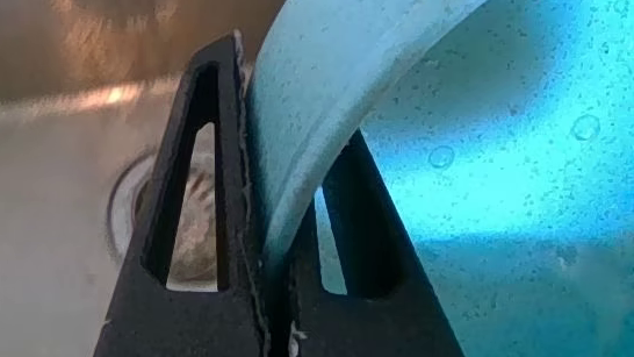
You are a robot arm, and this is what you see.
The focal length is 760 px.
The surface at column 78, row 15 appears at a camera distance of 444mm.
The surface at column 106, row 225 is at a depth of 511mm.
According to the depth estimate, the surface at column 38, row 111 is 520mm from the camera.
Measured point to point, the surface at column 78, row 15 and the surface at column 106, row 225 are 149mm apart.
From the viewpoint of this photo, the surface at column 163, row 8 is 472mm away.
